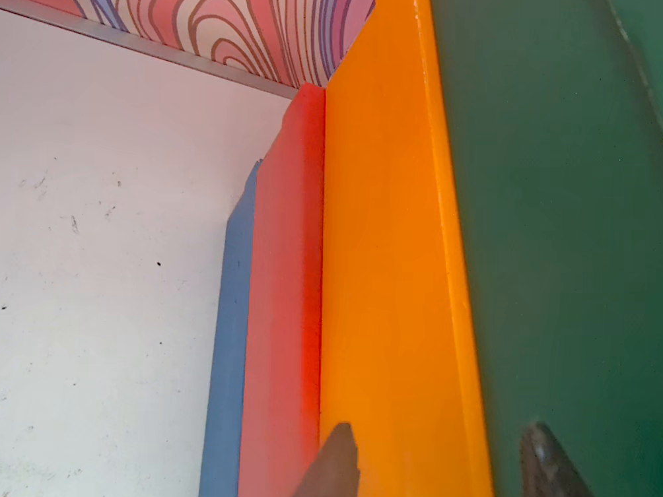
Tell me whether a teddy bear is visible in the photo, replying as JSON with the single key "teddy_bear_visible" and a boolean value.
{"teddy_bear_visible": false}
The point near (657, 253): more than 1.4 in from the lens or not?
Yes
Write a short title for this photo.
Colorful panels beside a white surface
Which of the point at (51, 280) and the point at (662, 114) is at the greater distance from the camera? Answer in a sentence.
I'd go with the point at (51, 280).
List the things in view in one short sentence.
There are blue, red, orange and dark green panel-like objects, a scuffed white surface, a strip with a swirly pattern, and two dark gripper tips.
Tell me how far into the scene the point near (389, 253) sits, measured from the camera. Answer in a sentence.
It's 7.9 in away.
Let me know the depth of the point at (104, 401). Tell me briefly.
Approximately 16.8 in.
